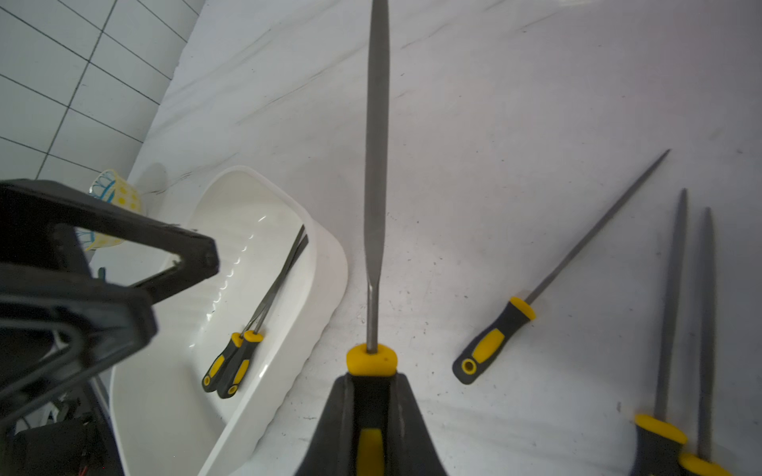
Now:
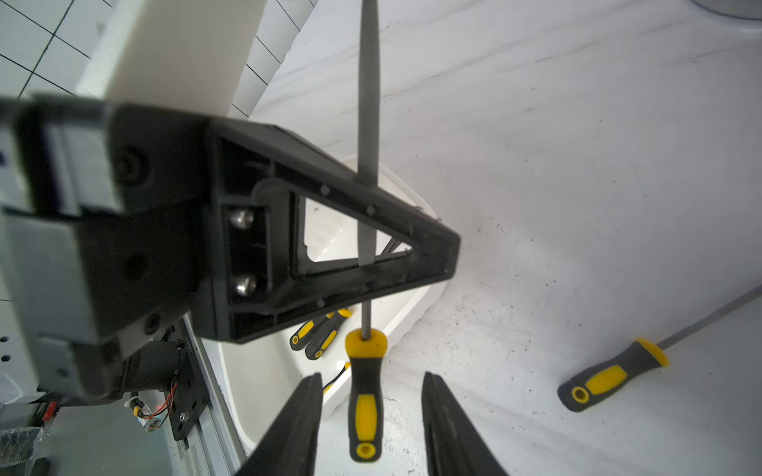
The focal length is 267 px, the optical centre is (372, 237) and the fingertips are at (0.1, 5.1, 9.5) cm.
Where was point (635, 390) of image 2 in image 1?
[514, 349]
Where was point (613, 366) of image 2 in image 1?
[493, 330]
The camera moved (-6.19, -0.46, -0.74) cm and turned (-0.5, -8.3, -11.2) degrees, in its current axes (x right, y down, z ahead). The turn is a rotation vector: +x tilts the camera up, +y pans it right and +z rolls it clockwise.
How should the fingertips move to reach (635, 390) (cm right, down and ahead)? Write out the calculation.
Same point in image 1: (514, 349)
Lens distortion: small
Without the rotation = (514, 349) rotated by (0.5, 8.3, 11.2) degrees = (540, 387)
Disparity in x = 540 - 635 = -95 px
Pixels from centre = 540 - 372 = 168 px
Depth = (focal length * move right - pixels from centre * move ahead) / disparity = (267 * (-6.19) - 168 * (-0.74)) / (-95) = (-1652.73 - (-124.32)) / (-95) = -1528.41 / (-95) = 16.1 cm
Right of the camera ~ 15.9 cm
Down from the camera ~ 8.6 cm
Offset = (right, down, depth) - fingertips = (15.9, 8.6, 16.1) - (0.1, 5.1, 9.5) = (15.8, 3.5, 6.6) cm
Between the fingers? no
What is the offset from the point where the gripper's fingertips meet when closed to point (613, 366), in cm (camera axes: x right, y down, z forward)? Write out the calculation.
Same point in image 1: (493, 330)
Lens distortion: small
Without the rotation = (493, 330) rotated by (0.5, 8.3, 11.2) degrees = (520, 362)
Disparity in x = 520 - 613 = -93 px
Pixels from centre = 520 - 372 = 148 px
Depth = (focal length * move right - pixels from centre * move ahead) / disparity = (267 * (-6.19) - 148 * (-0.74)) / (-93) = (-1652.73 - (-109.52)) / (-93) = -1543.21 / (-93) = 16.6 cm
Right of the camera ~ 15.1 cm
Down from the camera ~ 7.5 cm
Offset = (right, down, depth) - fingertips = (15.1, 7.5, 16.6) - (0.1, 5.1, 9.5) = (15.0, 2.4, 7.1) cm
Between the fingers? no
